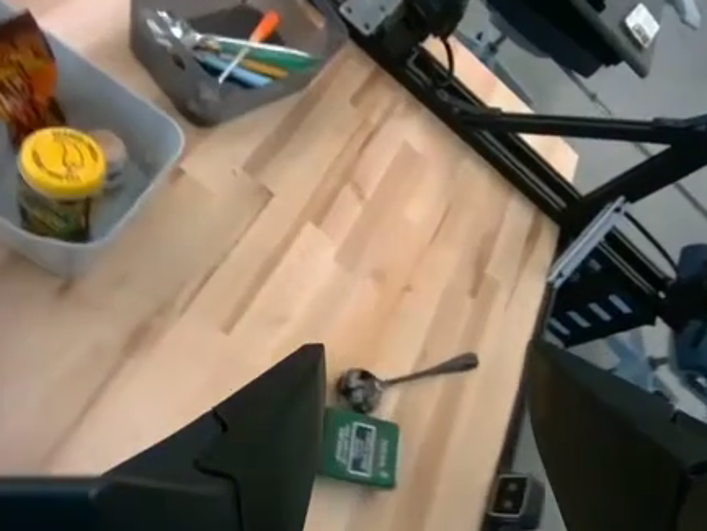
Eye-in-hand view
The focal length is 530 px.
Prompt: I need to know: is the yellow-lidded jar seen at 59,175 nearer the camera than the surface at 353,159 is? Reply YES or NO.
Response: YES.

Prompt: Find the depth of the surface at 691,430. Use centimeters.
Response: Approx. 6.6 cm.

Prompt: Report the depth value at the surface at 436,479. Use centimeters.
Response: Approx. 52.3 cm.

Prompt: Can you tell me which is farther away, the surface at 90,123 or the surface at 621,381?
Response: The surface at 90,123.

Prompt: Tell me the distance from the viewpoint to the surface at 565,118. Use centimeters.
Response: Approx. 67.3 cm.

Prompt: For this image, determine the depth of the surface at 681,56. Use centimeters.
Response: Approx. 354.7 cm.

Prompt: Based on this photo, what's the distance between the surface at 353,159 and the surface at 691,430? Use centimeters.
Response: Approx. 58.7 cm.

